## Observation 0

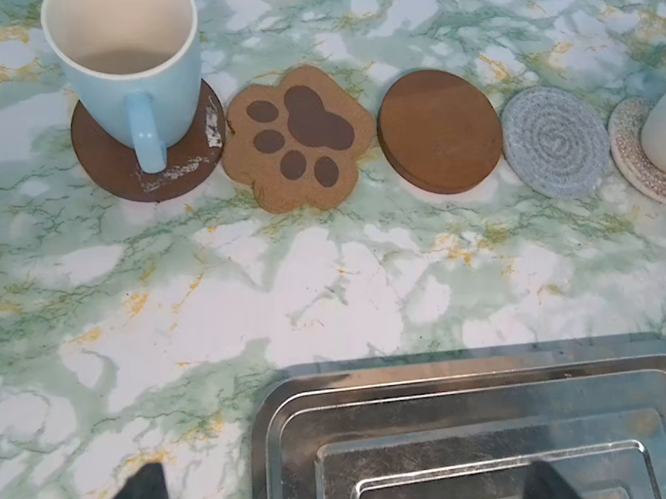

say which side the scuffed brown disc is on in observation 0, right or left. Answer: Right.
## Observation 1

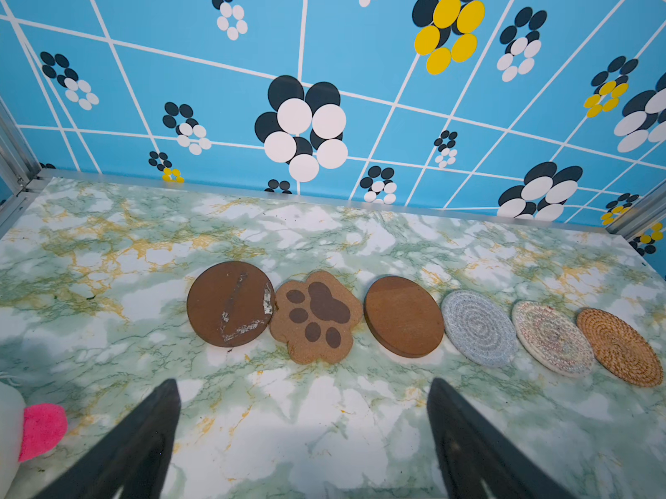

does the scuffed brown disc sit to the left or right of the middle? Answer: Left.
